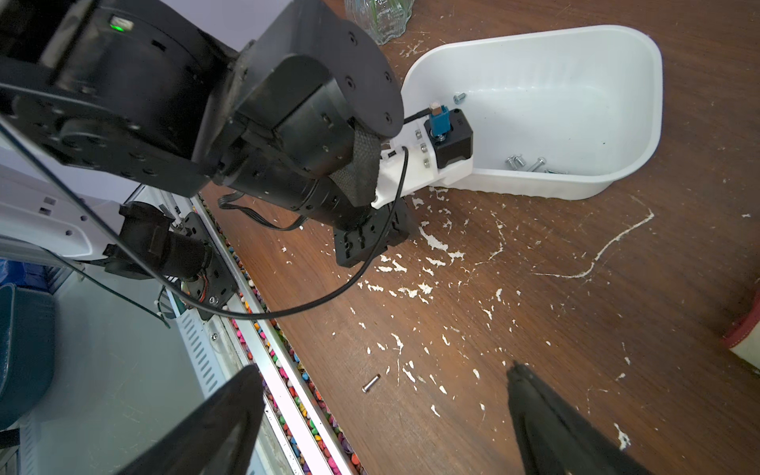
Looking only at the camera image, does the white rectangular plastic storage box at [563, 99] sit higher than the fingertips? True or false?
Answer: true
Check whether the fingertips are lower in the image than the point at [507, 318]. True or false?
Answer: true
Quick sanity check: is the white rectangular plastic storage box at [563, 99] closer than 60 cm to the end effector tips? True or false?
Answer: true
